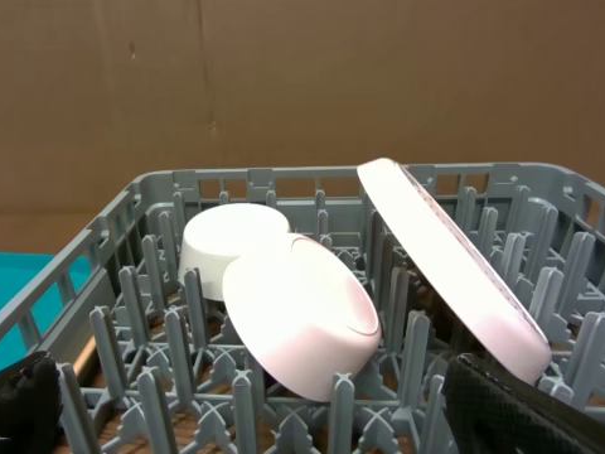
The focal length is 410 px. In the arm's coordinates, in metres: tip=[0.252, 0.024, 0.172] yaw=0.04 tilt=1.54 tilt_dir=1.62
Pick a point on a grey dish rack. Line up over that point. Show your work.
Grey dish rack: at (593, 252)
Going straight down, the gripper lands: below the picture
Offset right in the picture ≈ 0.319 m
Offset up in the picture ≈ 0.273 m
Picture right, in the arm's axes = (cos(yaw), sin(yaw)) = (cos(0.04), sin(0.04)) = (0.999, 0.040)
Picture up, in the arm's axes = (-sin(yaw), cos(yaw)) = (-0.040, 0.999)
Move = offset right × picture right + offset up × picture up = 0.319 × (0.999, 0.040) + 0.273 × (-0.040, 0.999) = (0.308, 0.285) m
Target = tip + move = (0.252, 0.024) + (0.308, 0.285) = (0.560, 0.309) m
Length of the move = √(0.308² + 0.285²) = 0.420 m
Already lined up (within 0.02 m)? 0.420 ≥ 0.02, so no
